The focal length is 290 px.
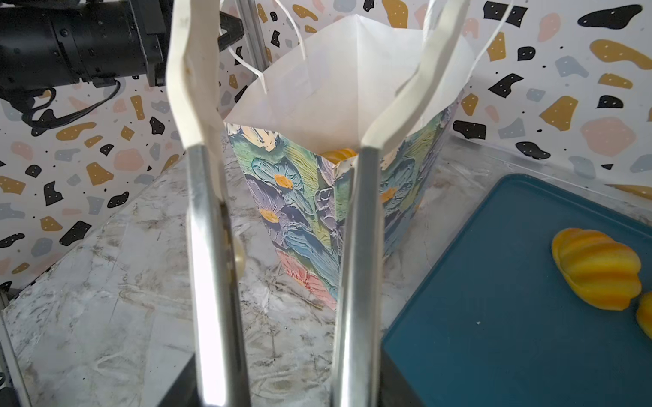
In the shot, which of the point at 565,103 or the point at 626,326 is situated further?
the point at 565,103

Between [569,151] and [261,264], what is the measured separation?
0.52m

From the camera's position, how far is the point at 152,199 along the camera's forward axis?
0.55 meters

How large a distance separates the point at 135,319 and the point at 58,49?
1.203ft

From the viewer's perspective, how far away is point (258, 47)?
2.367 ft

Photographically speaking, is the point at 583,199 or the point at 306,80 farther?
the point at 583,199

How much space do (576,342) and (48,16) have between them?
580mm

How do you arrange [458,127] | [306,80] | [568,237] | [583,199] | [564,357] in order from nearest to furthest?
1. [306,80]
2. [564,357]
3. [568,237]
4. [583,199]
5. [458,127]

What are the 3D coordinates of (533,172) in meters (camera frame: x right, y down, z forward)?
(0.337, -0.051, 0.522)

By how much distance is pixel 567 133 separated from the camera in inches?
19.44

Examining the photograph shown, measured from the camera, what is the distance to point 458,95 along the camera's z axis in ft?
0.75

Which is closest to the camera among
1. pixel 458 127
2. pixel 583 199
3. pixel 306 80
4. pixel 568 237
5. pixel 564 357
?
pixel 306 80

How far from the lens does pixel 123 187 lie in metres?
0.60

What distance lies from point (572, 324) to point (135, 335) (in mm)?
558

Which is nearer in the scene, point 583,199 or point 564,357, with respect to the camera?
point 564,357

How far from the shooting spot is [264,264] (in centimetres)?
45.2

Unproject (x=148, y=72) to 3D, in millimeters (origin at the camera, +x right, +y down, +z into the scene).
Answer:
(-157, -109, 230)

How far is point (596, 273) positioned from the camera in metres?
0.37

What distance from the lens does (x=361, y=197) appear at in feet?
0.25

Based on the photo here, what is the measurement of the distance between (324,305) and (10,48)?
0.40 m

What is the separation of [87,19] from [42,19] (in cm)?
2.9

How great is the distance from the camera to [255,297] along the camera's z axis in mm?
423

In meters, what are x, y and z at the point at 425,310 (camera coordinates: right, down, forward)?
(0.121, 0.125, 0.394)
